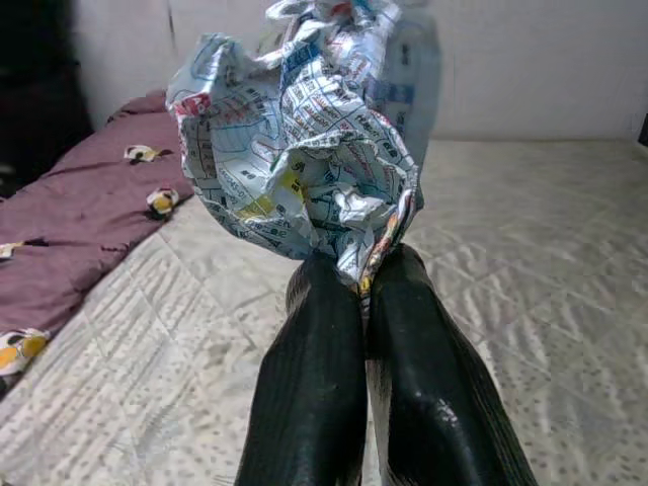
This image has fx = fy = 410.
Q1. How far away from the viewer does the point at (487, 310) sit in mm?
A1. Approximately 649 mm.

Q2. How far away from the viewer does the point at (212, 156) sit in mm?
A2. Approximately 106 mm.

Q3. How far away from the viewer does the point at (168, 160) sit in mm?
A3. Approximately 1150 mm.

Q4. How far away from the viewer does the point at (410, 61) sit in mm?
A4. Approximately 99 mm.

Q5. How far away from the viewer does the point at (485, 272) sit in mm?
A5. Approximately 727 mm.

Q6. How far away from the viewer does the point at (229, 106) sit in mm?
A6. Approximately 104 mm.

